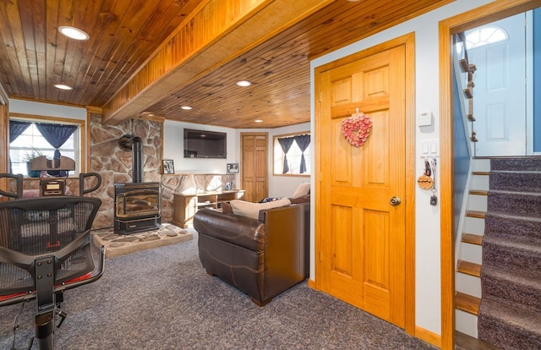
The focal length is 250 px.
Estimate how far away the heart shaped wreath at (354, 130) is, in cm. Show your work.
Opposite edges: (368, 116), (345, 140)
Actual size ≈ 28.2 cm
Size in the image = sqrt((368 - 345)^2 + (140 - 116)^2) = 33 px
Distance from the camera = focal length * actual size / size in the image = 250 * 28.2 / 33 = 213.6 cm
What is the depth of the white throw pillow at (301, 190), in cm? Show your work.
Opposite edges: (290, 197), (310, 183)
Actual size ≈ 34.4 cm
Size in the image = sqrt((310 - 290)^2 + (197 - 183)^2) = 24 px
Distance from the camera = focal length * actual size / size in the image = 250 * 34.4 / 24 = 358.3 cm
